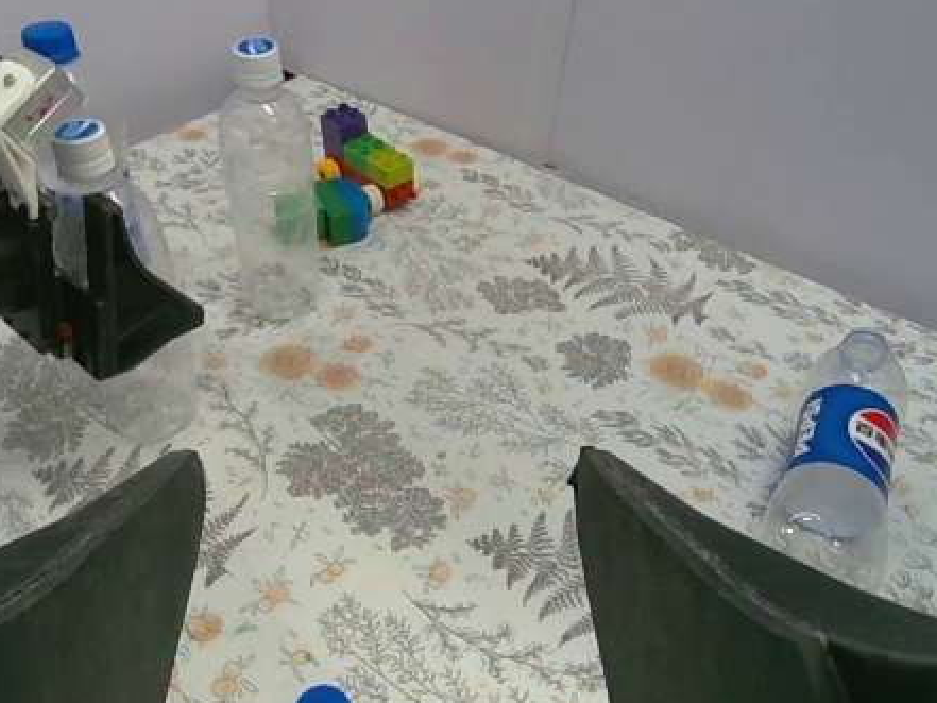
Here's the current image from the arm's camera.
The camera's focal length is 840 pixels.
Input: Would the gripper be moving away from the deep blue wrap label if it shifted to the right? Yes or no?
Output: no
Input: Judging by the picture, is the gripper right of the Pepsi bottle or left of it?
Output: left
